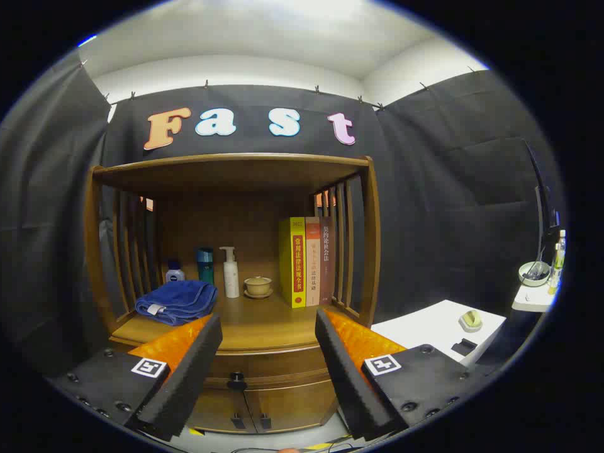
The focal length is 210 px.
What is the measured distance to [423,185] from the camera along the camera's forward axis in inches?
44.05

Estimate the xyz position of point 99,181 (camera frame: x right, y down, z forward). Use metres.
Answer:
(-0.403, -0.116, 0.253)

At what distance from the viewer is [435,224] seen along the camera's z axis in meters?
1.084

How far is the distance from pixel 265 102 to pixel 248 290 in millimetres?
1096

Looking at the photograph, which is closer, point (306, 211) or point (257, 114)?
point (306, 211)

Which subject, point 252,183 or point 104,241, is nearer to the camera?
point 252,183

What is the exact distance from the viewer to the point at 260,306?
518 mm

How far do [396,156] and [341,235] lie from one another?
1.051 meters

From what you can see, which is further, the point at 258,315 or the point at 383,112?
the point at 383,112

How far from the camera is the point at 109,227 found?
28.08 inches

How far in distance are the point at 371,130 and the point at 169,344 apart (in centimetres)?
144.9

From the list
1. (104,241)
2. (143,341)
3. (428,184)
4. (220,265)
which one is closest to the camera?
(143,341)

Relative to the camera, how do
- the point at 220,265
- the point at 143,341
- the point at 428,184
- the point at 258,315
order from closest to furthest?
1. the point at 143,341
2. the point at 258,315
3. the point at 220,265
4. the point at 428,184

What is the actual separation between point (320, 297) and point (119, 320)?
1.703 ft

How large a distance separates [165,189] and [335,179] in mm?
432

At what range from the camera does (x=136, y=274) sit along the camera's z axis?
1.311 ft

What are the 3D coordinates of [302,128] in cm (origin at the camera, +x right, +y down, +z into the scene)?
(2.5, -60.8, 100.5)

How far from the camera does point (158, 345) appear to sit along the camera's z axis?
72mm

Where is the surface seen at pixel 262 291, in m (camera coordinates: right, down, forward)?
(-0.113, 0.223, 0.577)

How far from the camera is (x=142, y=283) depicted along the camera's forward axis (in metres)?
0.415

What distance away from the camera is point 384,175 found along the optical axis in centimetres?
115.2

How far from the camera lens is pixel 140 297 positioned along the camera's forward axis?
35.6 cm

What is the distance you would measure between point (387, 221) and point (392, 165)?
421 millimetres
